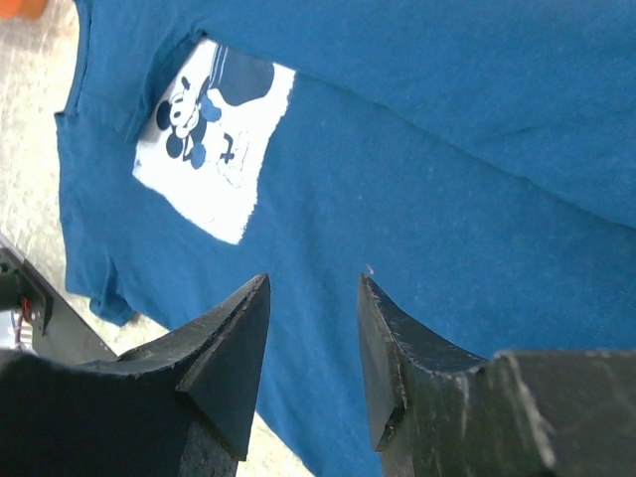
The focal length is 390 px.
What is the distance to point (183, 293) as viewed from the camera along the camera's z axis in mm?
379

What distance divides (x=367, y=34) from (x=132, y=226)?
0.316m

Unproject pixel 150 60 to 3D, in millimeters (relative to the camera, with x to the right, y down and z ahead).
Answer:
(-171, -172, 378)

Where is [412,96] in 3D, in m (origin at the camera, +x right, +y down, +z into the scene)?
(0.051, -0.081, 0.227)

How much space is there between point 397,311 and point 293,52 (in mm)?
234

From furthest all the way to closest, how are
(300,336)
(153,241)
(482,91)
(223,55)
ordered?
(153,241), (223,55), (300,336), (482,91)

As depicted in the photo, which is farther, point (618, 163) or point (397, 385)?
point (618, 163)

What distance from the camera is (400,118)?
0.240 meters

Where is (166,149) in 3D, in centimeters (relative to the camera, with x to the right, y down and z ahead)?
(-15.6, -8.5, 38.1)

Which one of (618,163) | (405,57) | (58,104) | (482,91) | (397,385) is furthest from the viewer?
(58,104)

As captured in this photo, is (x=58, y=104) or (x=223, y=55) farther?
(x=58, y=104)

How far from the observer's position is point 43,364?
1.48 inches

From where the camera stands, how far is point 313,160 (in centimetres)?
28.0

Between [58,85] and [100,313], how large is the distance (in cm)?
31.5

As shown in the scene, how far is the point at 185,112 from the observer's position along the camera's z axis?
14.21 inches

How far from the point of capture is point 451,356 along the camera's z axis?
2.95 inches

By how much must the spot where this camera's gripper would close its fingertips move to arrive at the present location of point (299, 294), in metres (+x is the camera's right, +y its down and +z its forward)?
(-0.014, 0.025, 0.146)

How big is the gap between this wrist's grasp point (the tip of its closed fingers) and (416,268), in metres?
0.111

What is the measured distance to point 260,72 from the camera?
0.304 metres

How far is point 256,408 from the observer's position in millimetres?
329

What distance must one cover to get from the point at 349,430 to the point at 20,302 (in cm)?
59.7

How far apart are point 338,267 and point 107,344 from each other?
37.1 cm

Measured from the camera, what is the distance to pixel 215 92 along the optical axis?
0.336 metres

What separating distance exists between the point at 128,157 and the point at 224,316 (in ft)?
1.265

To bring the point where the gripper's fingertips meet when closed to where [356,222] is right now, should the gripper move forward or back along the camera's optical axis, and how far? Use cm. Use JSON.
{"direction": "forward", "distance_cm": 11.5}

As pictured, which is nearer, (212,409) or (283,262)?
(212,409)

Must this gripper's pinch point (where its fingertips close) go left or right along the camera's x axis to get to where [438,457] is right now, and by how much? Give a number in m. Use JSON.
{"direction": "right", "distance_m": 0.021}
